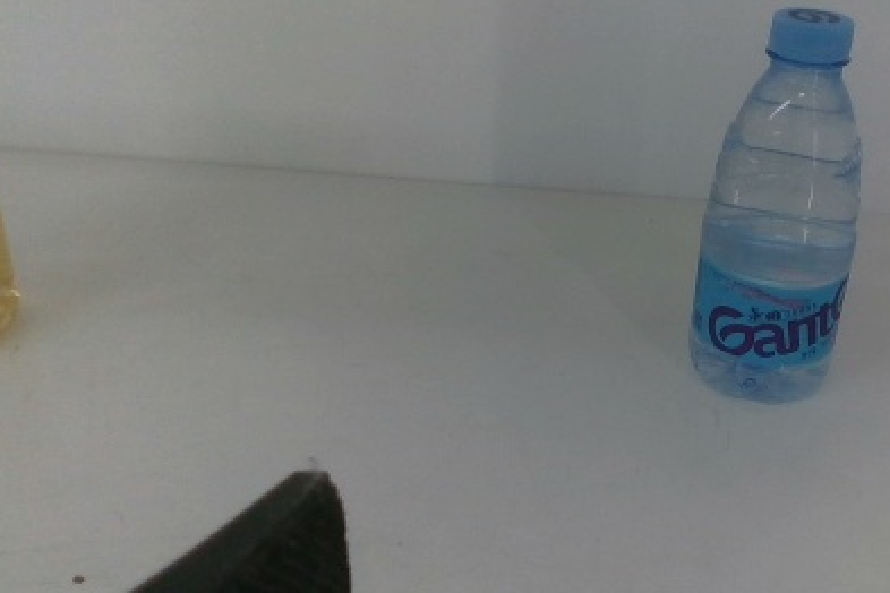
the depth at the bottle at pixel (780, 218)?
406 millimeters

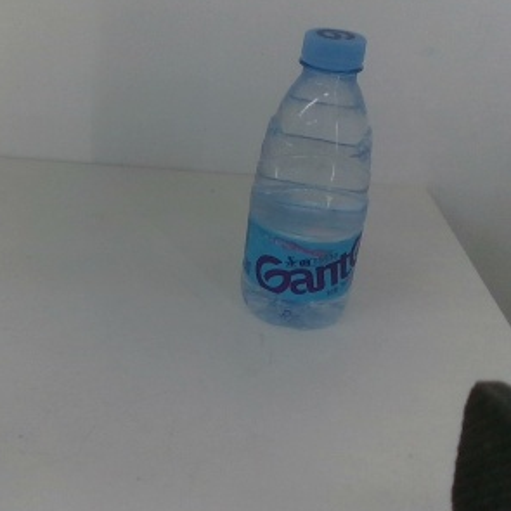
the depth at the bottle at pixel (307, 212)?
411 millimeters

